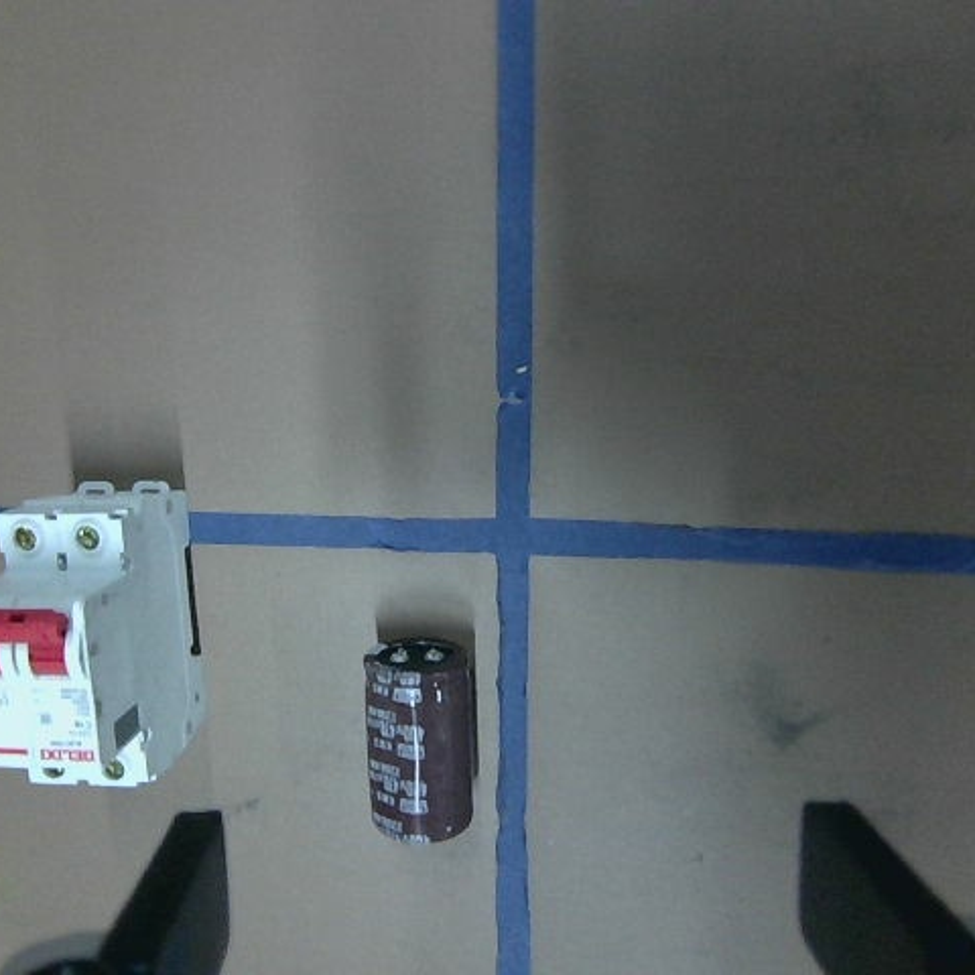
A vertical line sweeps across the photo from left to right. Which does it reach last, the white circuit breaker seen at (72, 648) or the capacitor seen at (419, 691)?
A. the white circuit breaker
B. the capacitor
B

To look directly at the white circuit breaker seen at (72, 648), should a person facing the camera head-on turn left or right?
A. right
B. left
A

